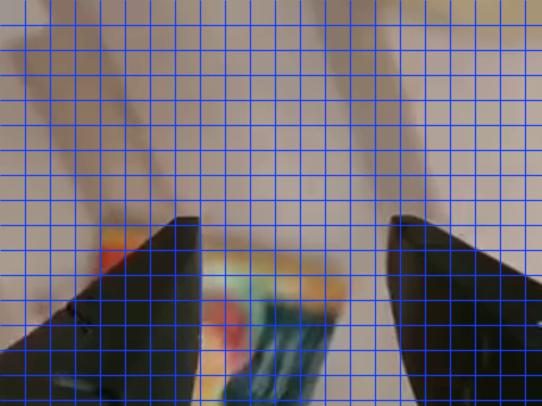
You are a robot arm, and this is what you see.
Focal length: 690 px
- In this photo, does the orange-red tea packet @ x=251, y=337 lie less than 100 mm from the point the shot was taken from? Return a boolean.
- false
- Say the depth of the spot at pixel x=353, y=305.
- around 223 mm
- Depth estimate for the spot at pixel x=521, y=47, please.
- around 208 mm
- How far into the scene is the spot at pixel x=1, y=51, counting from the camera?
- around 177 mm
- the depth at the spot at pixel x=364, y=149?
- around 208 mm
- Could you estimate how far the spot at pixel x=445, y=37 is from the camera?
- around 202 mm
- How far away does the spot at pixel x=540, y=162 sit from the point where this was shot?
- around 222 mm
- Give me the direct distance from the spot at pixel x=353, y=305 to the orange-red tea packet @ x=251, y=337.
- around 34 mm
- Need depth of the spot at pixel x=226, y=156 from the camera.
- around 199 mm
